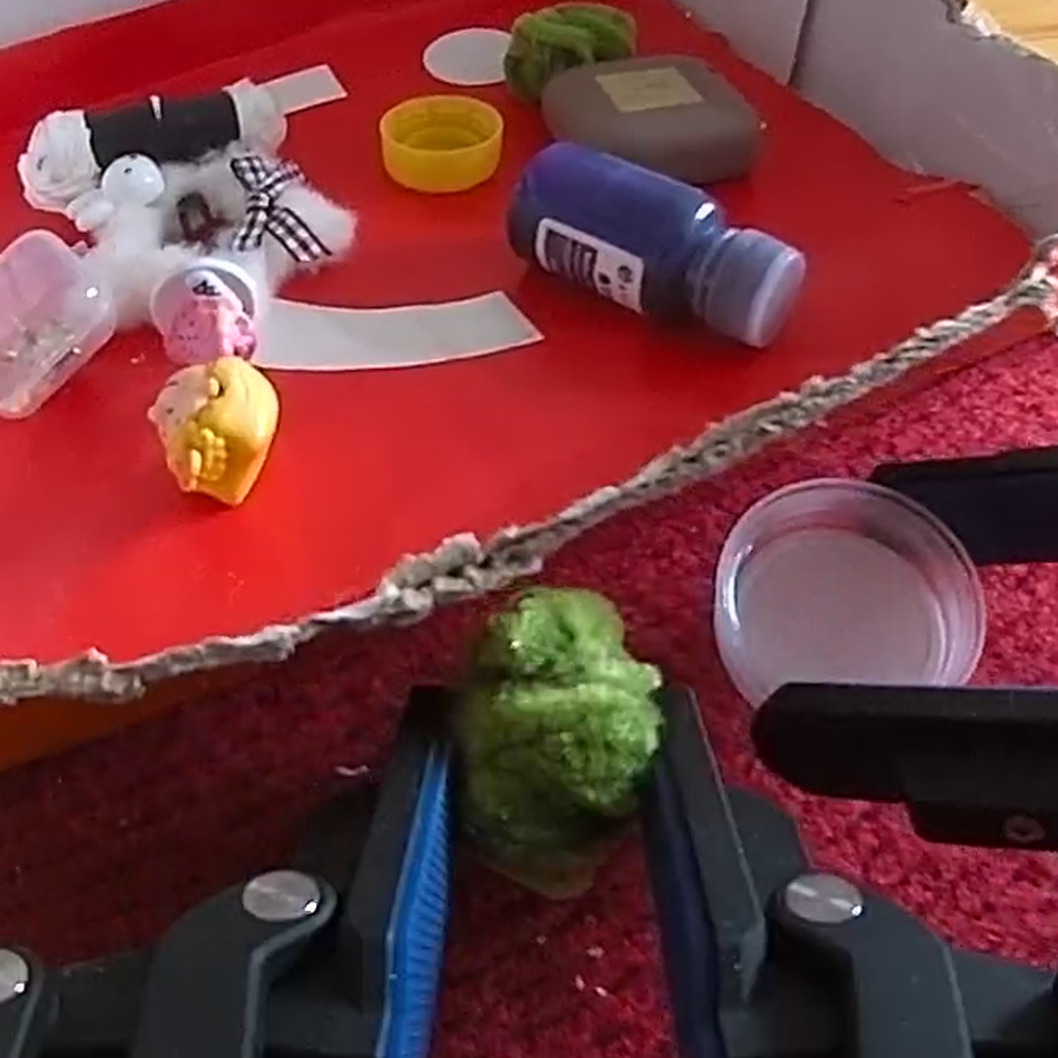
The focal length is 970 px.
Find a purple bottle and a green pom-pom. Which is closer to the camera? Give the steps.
Purple bottle: pixel (630, 233), depth ≈ 18.4 cm
Green pom-pom: pixel (578, 34), depth ≈ 23.9 cm
Compare the depths: 18.4 < 23.9
Closer: purple bottle
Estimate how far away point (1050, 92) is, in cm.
19.6
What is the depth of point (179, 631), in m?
0.142
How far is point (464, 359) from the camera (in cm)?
18.7
